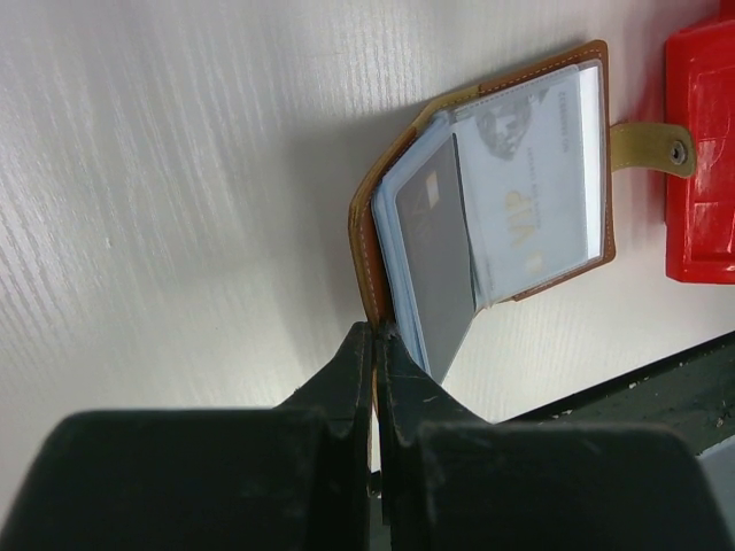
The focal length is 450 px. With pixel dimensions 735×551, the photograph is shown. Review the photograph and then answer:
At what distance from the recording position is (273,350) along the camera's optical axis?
0.622 feet

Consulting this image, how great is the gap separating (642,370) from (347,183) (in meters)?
0.256

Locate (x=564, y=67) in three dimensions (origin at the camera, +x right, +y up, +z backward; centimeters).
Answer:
(7.4, 8.1, -17.2)

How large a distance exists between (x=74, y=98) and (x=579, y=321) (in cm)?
25.4

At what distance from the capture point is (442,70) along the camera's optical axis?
165 mm

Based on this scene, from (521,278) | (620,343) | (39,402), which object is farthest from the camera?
(620,343)

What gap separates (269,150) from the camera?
0.506ft

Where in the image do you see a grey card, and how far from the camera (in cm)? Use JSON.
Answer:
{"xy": [436, 254], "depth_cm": 15.6}

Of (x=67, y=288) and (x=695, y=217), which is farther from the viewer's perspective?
(x=695, y=217)

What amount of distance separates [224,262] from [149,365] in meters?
0.051

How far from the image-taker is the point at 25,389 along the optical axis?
0.519 ft

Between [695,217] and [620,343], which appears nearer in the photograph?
[695,217]

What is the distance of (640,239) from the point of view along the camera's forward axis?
0.806ft

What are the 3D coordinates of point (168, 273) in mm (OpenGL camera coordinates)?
(-73, 1, -160)

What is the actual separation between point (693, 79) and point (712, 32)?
17 millimetres

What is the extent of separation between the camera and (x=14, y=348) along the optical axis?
5.94 inches

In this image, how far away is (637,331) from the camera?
283 millimetres

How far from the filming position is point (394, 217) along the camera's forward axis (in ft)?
0.413
